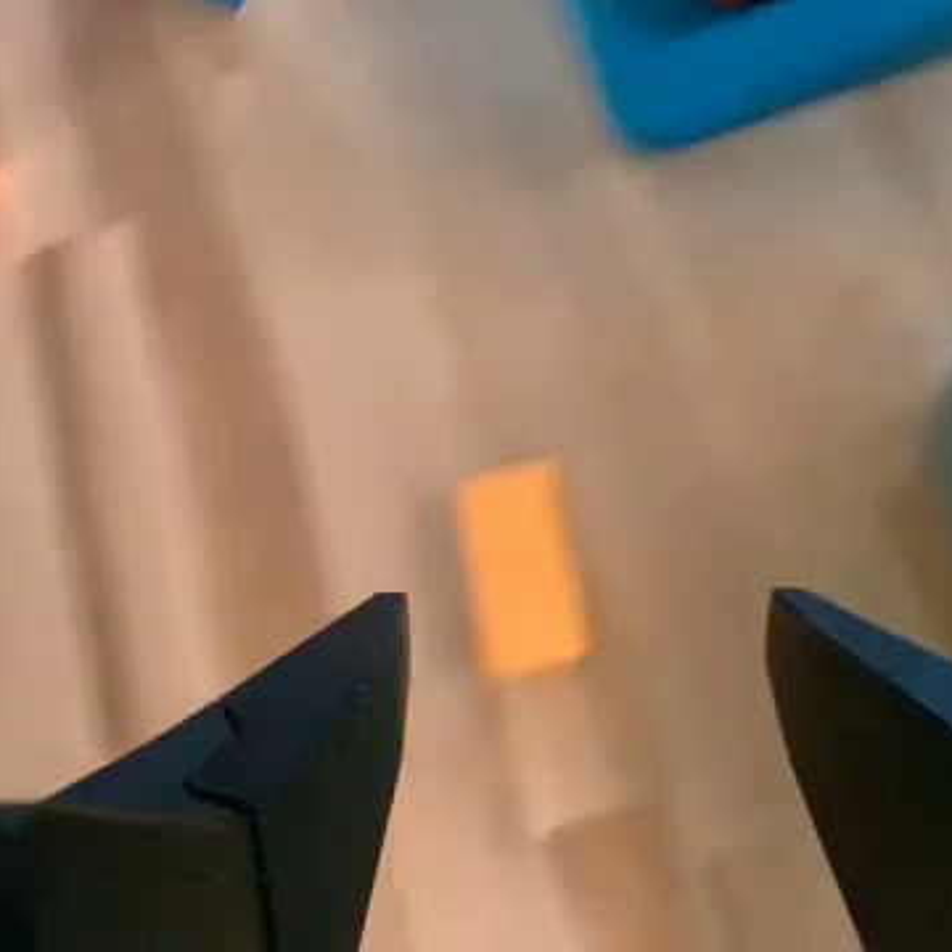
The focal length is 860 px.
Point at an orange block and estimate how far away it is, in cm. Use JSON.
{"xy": [514, 527], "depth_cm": 26.6}
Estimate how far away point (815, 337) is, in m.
0.288
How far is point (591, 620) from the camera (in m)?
0.274
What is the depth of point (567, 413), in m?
0.289
